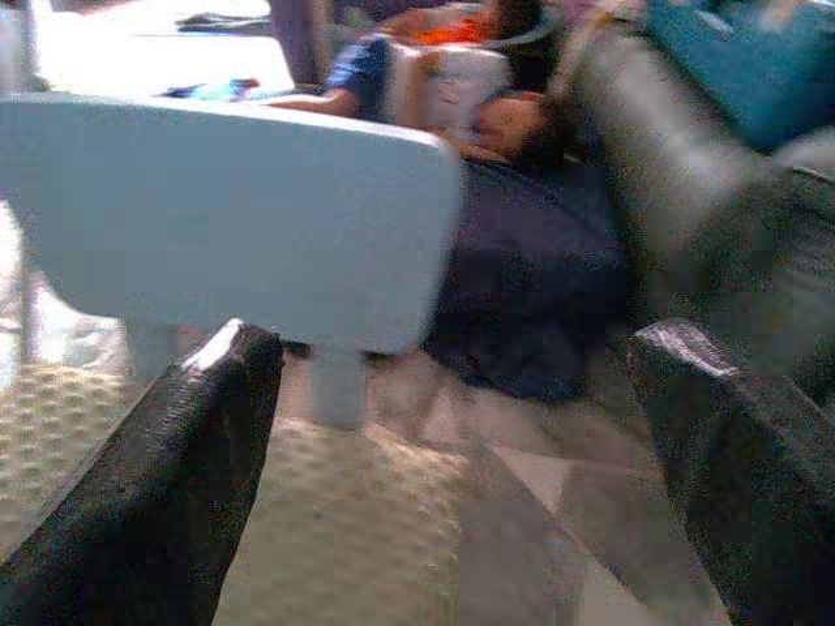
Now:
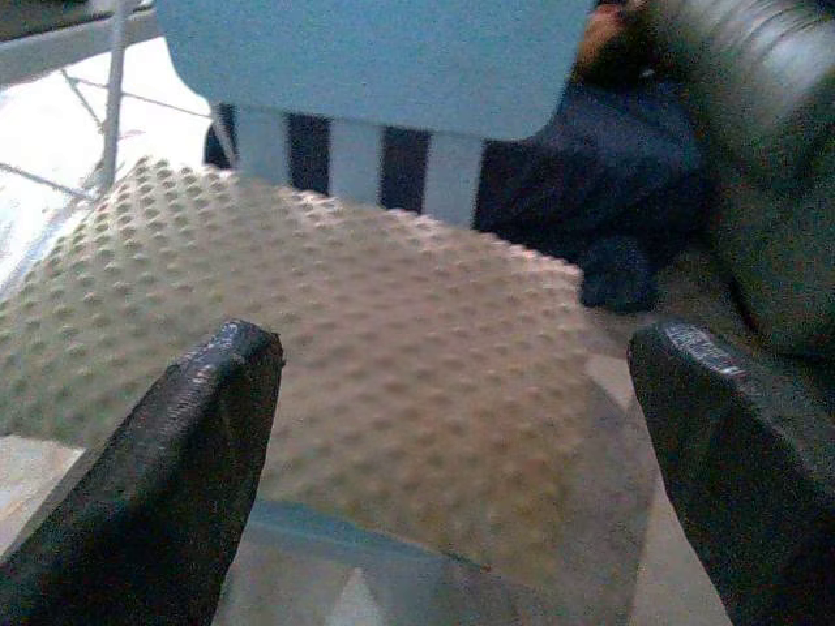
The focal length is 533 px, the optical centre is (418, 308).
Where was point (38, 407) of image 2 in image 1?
out of view
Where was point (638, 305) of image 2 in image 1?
[568, 396]
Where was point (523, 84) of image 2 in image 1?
[389, 307]
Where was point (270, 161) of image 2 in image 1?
[160, 363]
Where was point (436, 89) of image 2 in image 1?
[308, 310]
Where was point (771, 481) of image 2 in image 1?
on the gripper
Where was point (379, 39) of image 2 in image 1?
[246, 272]
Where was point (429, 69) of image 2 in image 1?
[299, 295]
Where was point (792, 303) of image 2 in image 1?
hidden
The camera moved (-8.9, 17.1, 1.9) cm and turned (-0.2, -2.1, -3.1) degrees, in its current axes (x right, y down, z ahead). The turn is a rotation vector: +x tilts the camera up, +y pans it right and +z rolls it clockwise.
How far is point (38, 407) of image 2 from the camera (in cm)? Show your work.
Same point in image 1: out of view, so can't triangulate
Depth by eye ~ 31.7 cm
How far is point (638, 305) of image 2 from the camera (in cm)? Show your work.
Same point in image 1: (568, 396)
Lens distortion: small
Corrected for the turn = (568, 396) rotated by (0.2, 2.1, 3.1) degrees = (584, 404)
Disparity in y = 404 - 305 = 99 px
Pixels from centre = 404 - 308 = 96 px
Depth = (focal length * move down - pixels from centre * move ahead) / disparity = (533 * 17.1 - 96 * 1.9) / 99 = (9114.3 - 182.4) / 99 = 8931.9 / 99 = 90.2 cm
